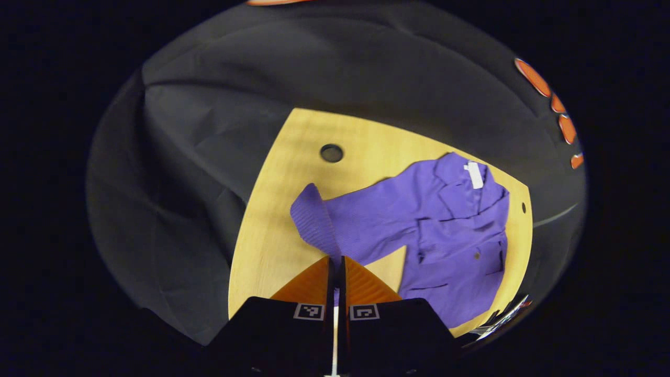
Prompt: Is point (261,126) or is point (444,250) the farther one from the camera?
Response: point (261,126)

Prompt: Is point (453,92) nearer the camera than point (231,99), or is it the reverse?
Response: point (453,92)

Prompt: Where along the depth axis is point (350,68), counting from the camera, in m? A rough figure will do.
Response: 0.22

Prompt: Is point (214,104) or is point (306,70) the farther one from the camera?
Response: point (214,104)

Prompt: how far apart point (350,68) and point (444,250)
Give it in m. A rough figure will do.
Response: 0.46

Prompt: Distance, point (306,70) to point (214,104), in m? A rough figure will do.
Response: 0.27

